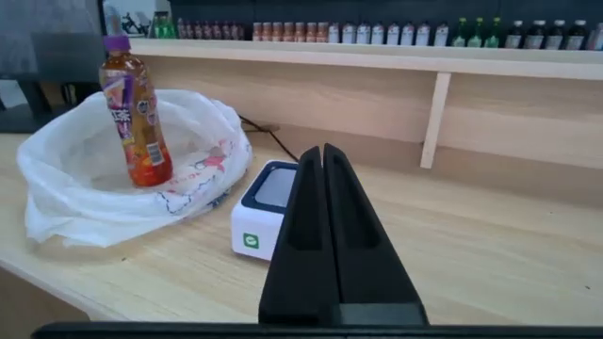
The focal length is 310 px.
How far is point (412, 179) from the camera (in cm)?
51.3
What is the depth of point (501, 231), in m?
0.397
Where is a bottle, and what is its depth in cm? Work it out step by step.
Location: (135, 112)
Edge pixels: (111, 35), (157, 184)
Size in the image = sqrt((157 - 111)^2 + (184 - 35)^2) = 156 px
True size ≈ 22.5 cm
Depth = focal length * true size / size in the image = 310 * 22.5 / 156 = 44.7 cm
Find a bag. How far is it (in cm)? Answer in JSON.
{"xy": [65, 188], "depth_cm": 40.4}
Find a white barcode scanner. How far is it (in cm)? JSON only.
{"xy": [266, 209], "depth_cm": 34.0}
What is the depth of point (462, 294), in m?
0.315
